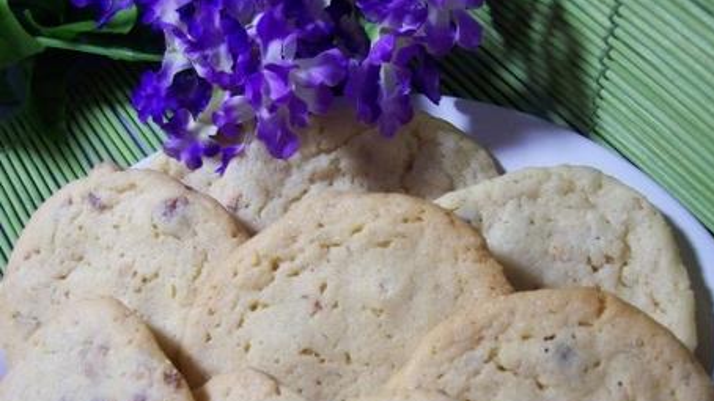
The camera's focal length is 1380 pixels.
Sanity check: how long is the cookie seen at (342, 165) really in centimeters?
Answer: 7.2cm
